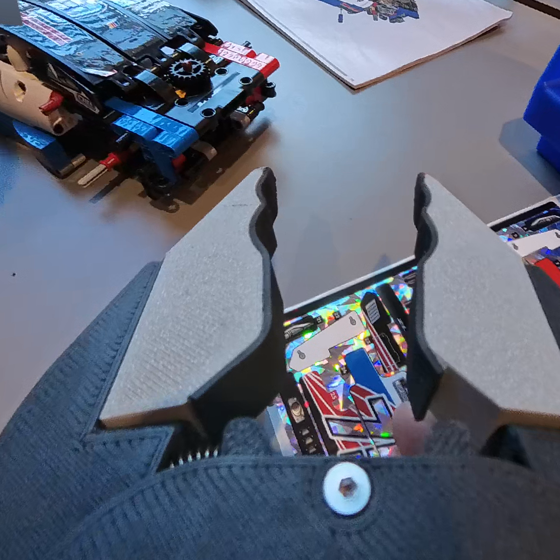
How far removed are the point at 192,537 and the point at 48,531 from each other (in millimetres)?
20

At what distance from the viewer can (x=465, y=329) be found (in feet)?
0.242

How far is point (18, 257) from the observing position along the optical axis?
0.223m

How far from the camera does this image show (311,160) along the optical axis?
0.790 feet

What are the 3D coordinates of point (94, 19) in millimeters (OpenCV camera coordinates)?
(-96, -140, 209)

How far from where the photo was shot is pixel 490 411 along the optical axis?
0.062 meters

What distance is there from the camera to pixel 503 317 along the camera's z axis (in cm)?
7.5

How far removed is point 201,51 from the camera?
21.5 centimetres

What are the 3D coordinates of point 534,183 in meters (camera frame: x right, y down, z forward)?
(0.160, -0.060, 0.219)

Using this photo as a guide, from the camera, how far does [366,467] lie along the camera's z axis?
56 millimetres

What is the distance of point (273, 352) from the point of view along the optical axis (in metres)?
0.084

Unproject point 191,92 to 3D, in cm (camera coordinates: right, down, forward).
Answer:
(-4.5, -10.1, 20.7)

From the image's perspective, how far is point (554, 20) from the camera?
0.312m
